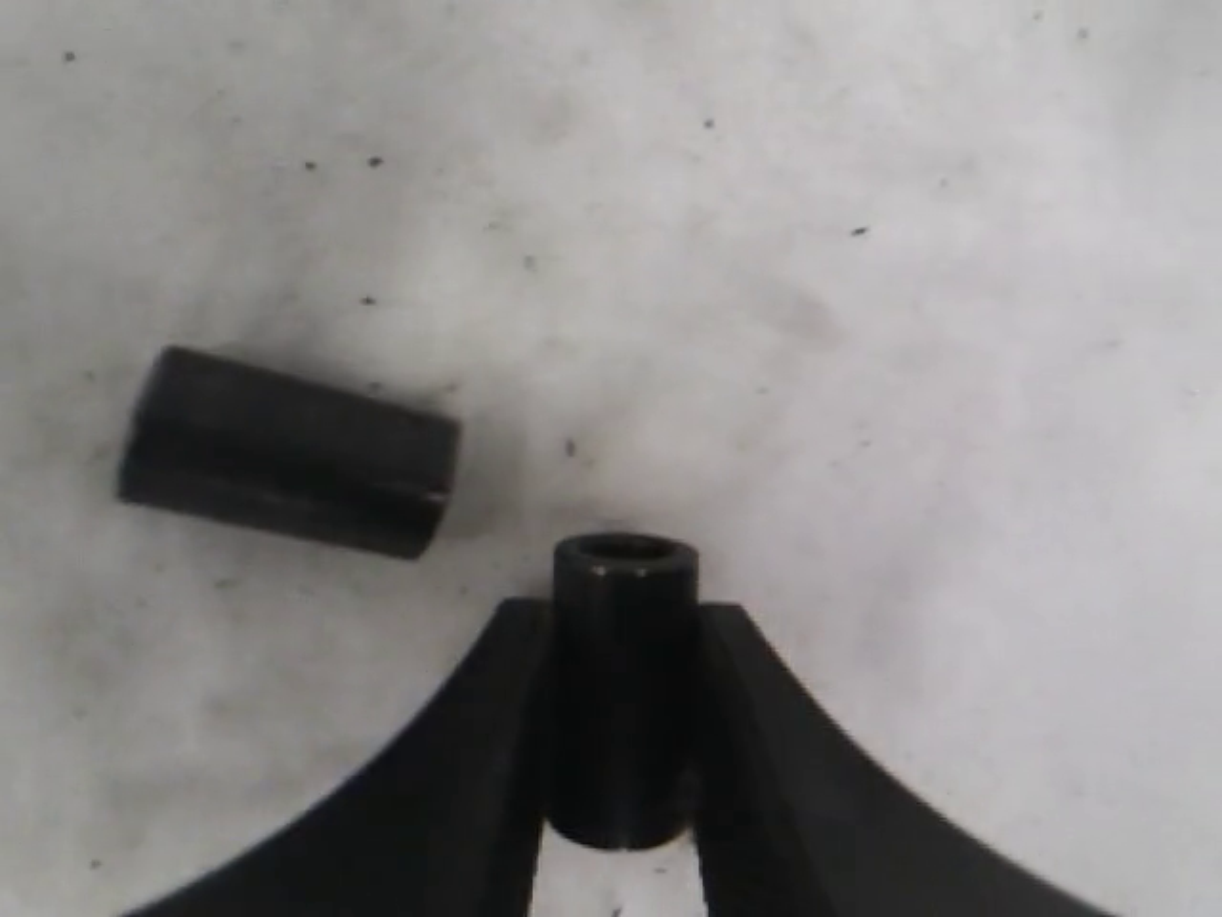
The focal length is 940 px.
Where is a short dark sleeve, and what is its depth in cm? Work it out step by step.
Pixel: (623, 728)
Edge pixels: (619, 849), (628, 534)
Size in pixels = √((628 − 619)² + (849 − 534)²) = 315 px
Real size ≈ 3.7 cm
Depth = focal length × real size / size in pixels = 940 × 3.7 / 315 = 11.0 cm
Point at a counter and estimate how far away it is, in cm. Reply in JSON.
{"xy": [917, 285], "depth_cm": 14.8}
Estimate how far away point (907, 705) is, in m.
0.153
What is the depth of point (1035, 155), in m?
0.152
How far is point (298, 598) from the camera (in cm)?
12.2
